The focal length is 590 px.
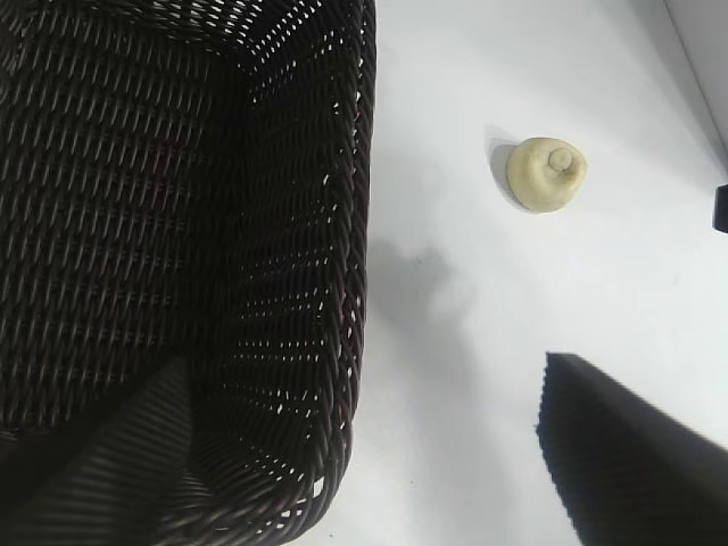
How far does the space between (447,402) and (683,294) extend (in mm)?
327

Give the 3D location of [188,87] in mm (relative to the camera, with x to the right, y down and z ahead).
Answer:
(-122, -115, 395)

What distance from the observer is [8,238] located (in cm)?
31.7

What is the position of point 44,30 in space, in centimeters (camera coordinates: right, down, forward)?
(-19.8, -13.9, 36.1)

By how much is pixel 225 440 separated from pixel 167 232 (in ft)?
0.436

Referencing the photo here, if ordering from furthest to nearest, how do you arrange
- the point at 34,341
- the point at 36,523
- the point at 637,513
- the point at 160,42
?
1. the point at 160,42
2. the point at 34,341
3. the point at 637,513
4. the point at 36,523

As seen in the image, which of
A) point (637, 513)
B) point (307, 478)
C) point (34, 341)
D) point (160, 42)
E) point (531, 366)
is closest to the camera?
point (637, 513)

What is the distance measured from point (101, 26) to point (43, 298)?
0.180 m

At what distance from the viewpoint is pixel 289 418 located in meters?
0.277

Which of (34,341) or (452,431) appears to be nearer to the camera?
(34,341)

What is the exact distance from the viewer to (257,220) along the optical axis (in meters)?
0.364

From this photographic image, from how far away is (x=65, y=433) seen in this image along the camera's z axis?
0.086 metres

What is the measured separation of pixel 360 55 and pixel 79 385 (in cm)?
23.7

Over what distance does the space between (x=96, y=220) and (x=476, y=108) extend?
0.335m

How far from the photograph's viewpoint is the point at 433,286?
45.3 cm

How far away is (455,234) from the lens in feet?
1.569

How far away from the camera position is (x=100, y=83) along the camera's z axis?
0.367 metres

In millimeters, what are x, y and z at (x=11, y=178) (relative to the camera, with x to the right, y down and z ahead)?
(-198, -44, 327)

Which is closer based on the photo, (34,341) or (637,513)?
(637,513)

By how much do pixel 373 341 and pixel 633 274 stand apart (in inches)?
11.99

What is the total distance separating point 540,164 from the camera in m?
0.501

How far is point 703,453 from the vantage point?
0.277 feet

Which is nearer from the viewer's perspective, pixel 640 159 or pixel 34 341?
pixel 34 341
